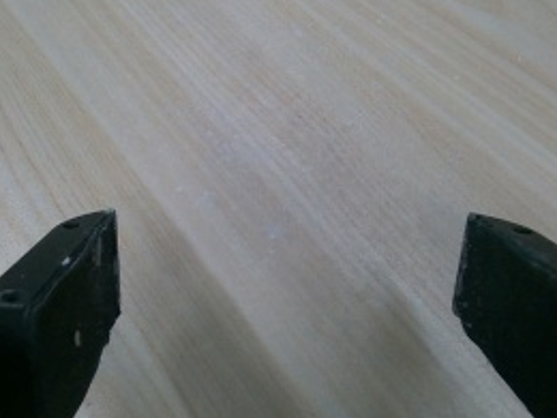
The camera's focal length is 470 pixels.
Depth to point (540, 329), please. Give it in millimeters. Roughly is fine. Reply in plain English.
77 millimetres, roughly.

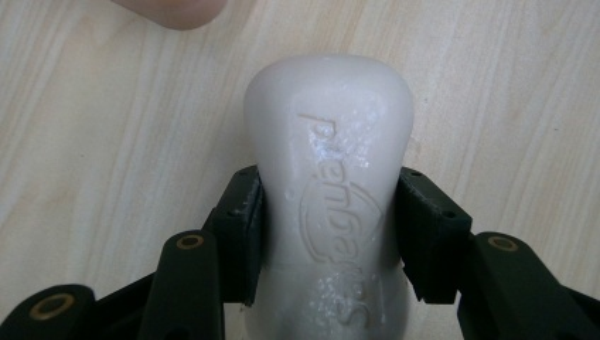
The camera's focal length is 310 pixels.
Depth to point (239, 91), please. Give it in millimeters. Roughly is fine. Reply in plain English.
131 millimetres, roughly.

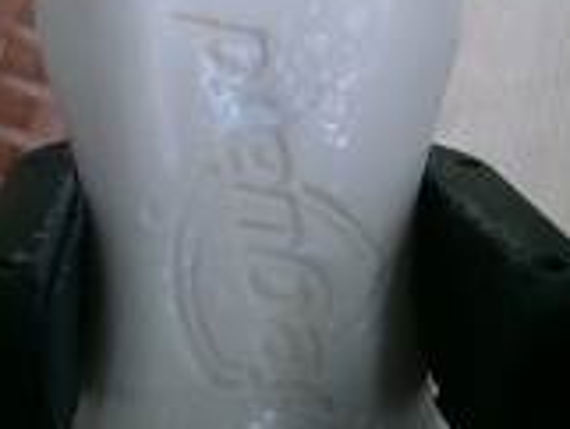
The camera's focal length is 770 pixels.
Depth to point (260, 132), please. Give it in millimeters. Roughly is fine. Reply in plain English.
71 millimetres, roughly.

